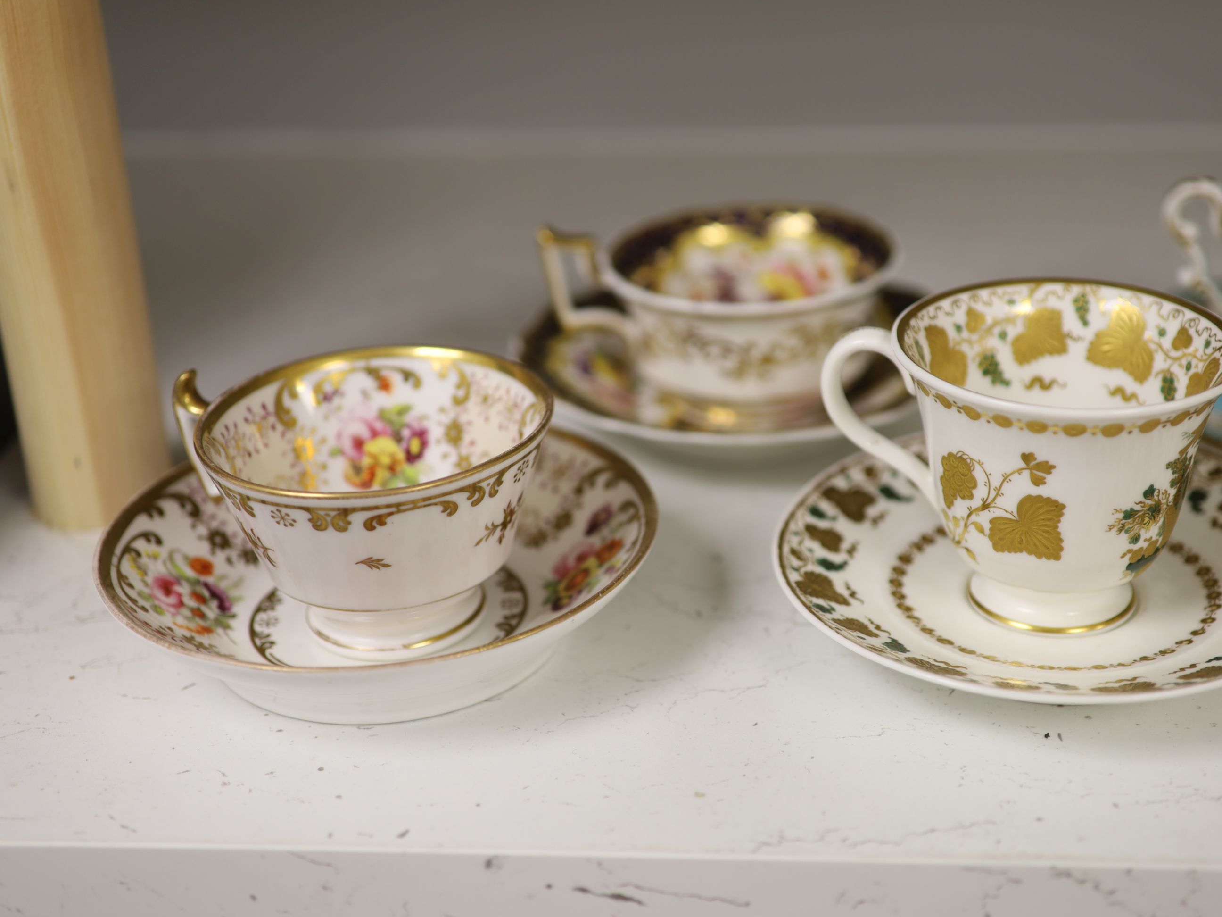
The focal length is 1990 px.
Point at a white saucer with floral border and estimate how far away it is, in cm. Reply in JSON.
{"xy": [1171, 636], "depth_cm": 49.1}
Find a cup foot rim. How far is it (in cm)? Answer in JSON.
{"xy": [409, 640], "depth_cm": 49.7}
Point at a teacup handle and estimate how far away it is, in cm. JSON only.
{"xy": [853, 420], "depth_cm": 51.1}
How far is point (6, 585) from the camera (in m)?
0.537
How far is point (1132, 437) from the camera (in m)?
0.461
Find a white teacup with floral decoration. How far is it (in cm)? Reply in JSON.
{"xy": [1050, 432], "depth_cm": 46.2}
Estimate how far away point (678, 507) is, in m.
0.580
